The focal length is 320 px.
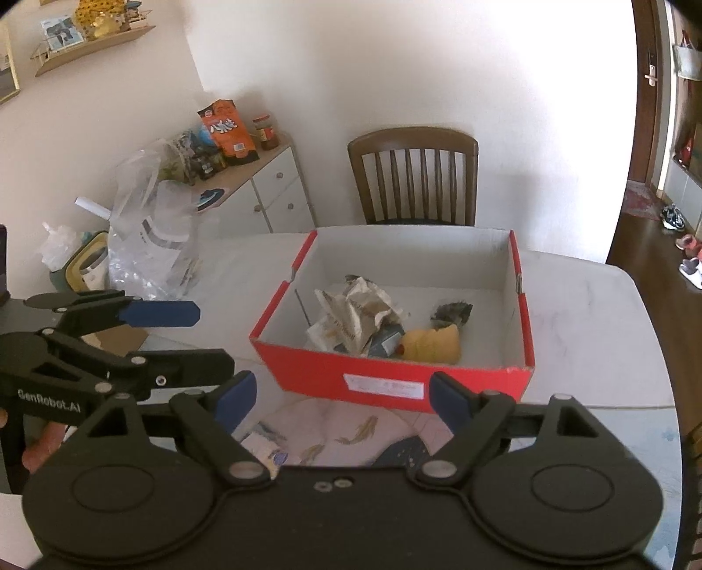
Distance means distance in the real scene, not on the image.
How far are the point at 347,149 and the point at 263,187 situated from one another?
352 mm

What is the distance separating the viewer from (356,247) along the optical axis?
0.469 m

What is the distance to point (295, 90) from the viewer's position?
1016mm

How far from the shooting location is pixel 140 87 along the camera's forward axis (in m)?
0.810

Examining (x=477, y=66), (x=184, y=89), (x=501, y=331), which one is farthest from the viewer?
(x=184, y=89)

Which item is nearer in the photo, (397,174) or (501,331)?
(501,331)

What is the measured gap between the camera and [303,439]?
1.161ft

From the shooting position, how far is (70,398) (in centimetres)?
8.6

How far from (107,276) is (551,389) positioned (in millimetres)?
798

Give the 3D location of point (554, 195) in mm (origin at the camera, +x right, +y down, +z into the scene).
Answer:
(772, -381, 968)

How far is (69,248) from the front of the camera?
588mm

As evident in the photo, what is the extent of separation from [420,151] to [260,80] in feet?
2.185

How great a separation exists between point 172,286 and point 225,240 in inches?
7.79

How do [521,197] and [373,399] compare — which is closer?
[373,399]

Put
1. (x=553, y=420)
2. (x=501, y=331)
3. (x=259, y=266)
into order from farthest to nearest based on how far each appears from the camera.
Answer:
(x=259, y=266) → (x=501, y=331) → (x=553, y=420)

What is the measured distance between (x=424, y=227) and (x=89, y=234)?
0.812 m

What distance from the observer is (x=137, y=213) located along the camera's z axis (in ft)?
1.801

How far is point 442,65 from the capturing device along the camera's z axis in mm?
804

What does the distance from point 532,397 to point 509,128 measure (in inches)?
36.82

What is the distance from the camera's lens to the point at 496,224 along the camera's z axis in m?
1.151

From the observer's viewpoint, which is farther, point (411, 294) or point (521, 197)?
point (521, 197)

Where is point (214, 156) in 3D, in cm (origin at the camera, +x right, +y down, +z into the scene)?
(-47.7, -53.6, 107.0)

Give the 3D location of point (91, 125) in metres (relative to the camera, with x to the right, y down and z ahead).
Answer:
(-0.786, -0.548, 0.683)
